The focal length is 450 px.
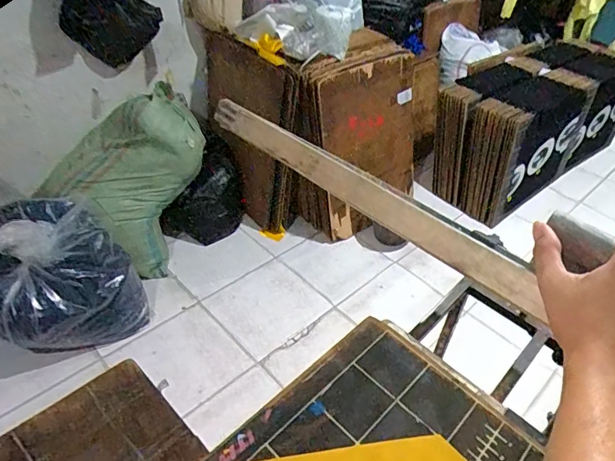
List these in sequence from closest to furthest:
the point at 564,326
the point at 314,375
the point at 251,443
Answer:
the point at 564,326 < the point at 251,443 < the point at 314,375

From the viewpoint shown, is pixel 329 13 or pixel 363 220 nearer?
pixel 329 13

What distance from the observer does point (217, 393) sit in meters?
1.612

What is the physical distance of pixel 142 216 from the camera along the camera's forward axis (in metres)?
1.862

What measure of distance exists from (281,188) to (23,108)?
1058 millimetres

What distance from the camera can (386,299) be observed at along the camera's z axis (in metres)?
1.978

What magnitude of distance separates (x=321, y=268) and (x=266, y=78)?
3.018 ft

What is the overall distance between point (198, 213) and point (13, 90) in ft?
2.809

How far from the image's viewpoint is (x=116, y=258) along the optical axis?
1.662m

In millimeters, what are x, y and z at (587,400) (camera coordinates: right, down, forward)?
(181, 110, 277)

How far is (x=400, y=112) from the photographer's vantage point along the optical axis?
7.435ft

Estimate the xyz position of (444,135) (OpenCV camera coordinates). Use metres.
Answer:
(0.762, -0.528, 2.452)

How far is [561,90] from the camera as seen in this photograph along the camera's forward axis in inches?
90.31

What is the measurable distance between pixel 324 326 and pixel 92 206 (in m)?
1.006

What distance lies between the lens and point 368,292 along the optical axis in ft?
6.566

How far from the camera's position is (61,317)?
1614mm

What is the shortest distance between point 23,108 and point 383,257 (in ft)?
5.301

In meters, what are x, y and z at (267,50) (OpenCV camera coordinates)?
(-0.166, -0.769, 1.949)

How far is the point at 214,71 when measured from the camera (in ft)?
7.141

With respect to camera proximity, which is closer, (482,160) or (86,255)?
(86,255)

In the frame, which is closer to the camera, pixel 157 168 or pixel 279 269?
pixel 157 168

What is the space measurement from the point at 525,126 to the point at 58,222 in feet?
6.505

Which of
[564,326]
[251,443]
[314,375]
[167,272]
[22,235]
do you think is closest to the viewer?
[564,326]
